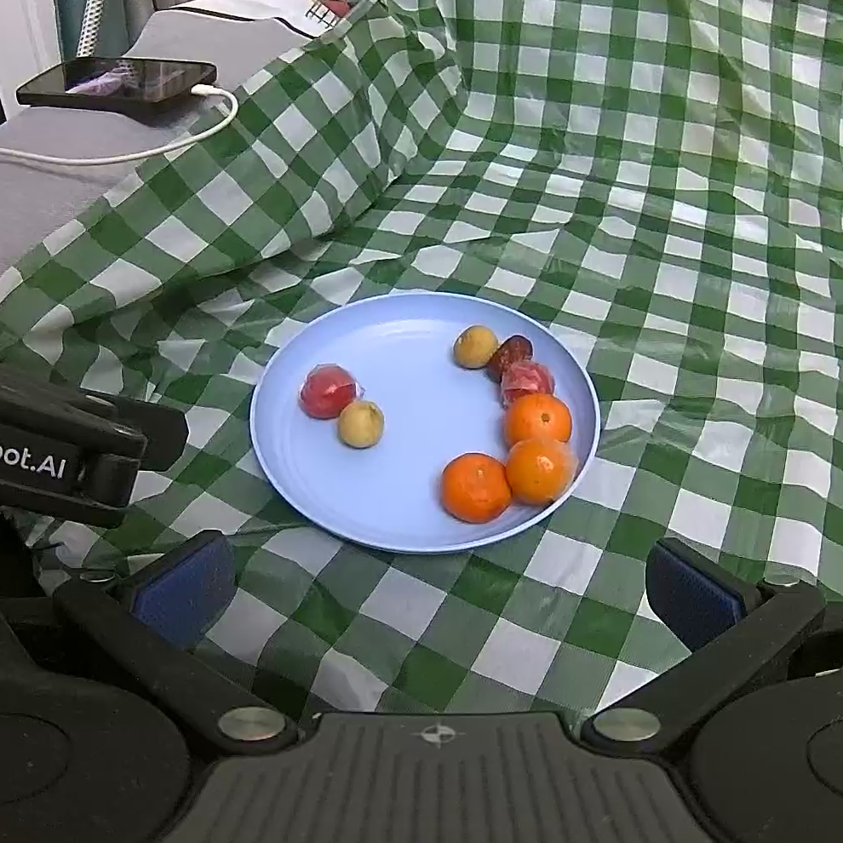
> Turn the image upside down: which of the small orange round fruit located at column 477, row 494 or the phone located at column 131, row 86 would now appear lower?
the phone
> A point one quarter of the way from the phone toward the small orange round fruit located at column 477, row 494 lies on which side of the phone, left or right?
right
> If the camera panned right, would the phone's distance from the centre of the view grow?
yes
